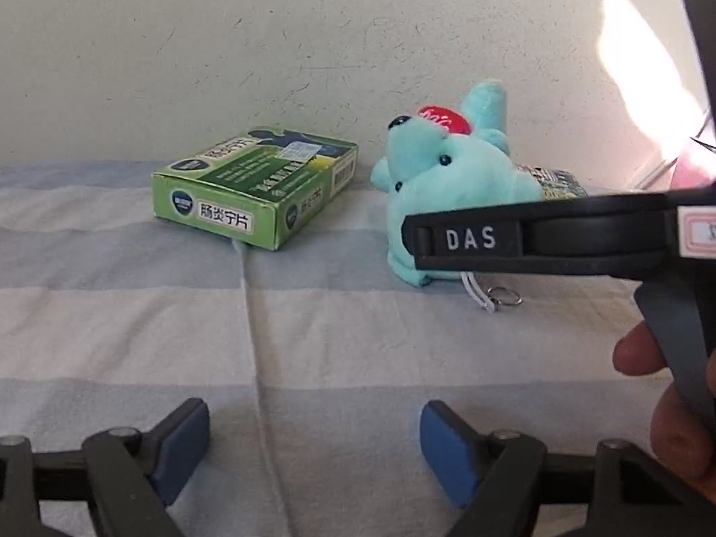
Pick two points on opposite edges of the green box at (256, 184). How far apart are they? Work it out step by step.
Physical size ~ 9.7 cm
Endpoints: (166, 166), (330, 199)
Size in pixels = sqrt((330 - 166)**2 + (199 - 166)**2) = 167 px
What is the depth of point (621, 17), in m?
0.321
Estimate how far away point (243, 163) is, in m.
0.281
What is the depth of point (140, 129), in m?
0.352
